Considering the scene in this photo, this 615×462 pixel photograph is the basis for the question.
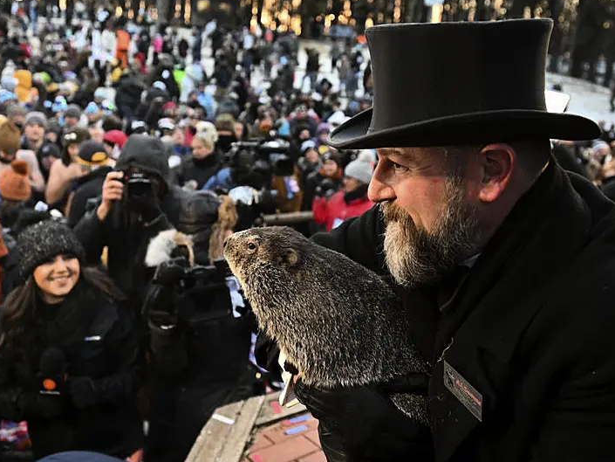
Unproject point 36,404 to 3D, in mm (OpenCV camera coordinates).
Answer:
(-1474, 943, 3251)

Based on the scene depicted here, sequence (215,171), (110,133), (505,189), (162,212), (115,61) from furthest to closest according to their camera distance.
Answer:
(115,61), (110,133), (215,171), (162,212), (505,189)

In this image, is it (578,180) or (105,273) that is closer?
(578,180)

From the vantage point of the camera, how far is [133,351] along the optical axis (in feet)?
11.9

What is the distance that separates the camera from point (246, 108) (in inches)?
596

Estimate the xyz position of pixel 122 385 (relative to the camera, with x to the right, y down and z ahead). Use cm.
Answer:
(-106, 89, 344)

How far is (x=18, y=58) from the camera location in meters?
17.5

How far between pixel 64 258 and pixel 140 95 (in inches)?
501

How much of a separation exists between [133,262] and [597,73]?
29736 millimetres

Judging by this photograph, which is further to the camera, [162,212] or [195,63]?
[195,63]

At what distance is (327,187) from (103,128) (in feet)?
12.4

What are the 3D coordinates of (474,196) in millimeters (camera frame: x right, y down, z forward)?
(406, -85, 1453)

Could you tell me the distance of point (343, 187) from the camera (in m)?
6.76

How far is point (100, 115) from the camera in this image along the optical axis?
1086 centimetres

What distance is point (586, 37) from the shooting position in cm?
2865

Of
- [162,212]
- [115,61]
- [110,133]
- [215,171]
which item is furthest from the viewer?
[115,61]

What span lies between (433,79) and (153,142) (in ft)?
11.5

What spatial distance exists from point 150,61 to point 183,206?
69.2 feet

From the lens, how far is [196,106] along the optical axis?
45.5 ft

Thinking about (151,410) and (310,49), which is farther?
(310,49)

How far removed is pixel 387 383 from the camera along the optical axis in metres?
1.61

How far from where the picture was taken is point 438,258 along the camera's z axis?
1515 millimetres

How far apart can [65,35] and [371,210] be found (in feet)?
83.9
